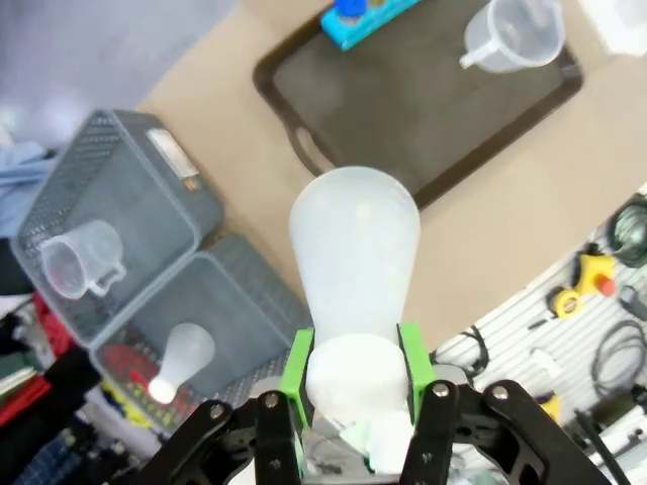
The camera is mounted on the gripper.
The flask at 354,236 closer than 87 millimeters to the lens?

no

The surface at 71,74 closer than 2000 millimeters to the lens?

yes

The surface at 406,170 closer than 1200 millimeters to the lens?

yes

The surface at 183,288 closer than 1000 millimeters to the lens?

yes

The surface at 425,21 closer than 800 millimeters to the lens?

yes

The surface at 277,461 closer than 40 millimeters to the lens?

no

